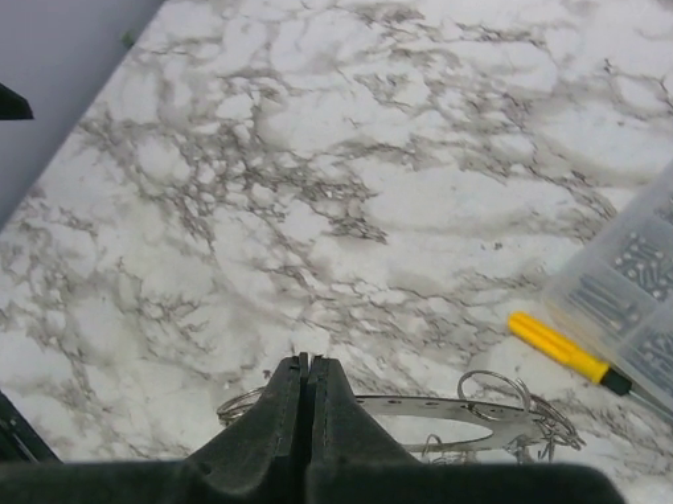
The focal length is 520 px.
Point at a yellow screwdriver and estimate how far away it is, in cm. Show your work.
Pixel: (540, 336)
Opposite edges: (509, 317), (630, 392)
Size in the image = √((630 − 509)² + (392 − 317)²) = 142 px
Actual size ≈ 10.1 cm
Distance from the camera = focal length × actual size / size in the image = 520 × 10.1 / 142 = 37.0 cm
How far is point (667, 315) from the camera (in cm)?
35.8
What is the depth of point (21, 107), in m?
0.396
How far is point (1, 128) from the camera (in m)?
0.747
